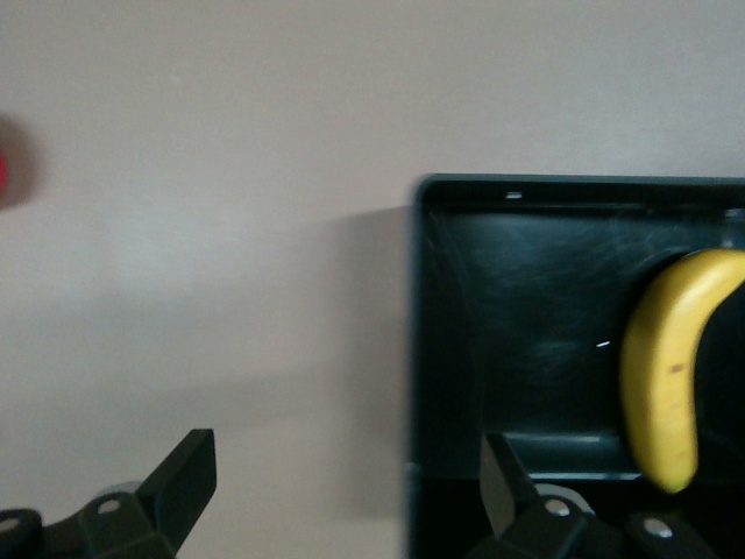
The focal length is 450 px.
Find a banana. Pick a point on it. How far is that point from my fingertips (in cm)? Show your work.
Where the fingertips would meet: at (347, 455), depth ≈ 16.4 cm
Banana: at (668, 373), depth ≈ 31.1 cm
Forward = object depth − fingertip depth = 31.1 − 16.4 = 14.7 cm
Right of the fingertips ≈ 21.4 cm
Down from the fingertips ≈ 0.0 cm
Distance = √(forward² + right² + down²) = √(14.7² + 21.4² + 0.0²) = 26.0 cm
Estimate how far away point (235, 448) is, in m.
0.368
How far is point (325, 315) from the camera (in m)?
0.353
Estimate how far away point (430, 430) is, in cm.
36.1
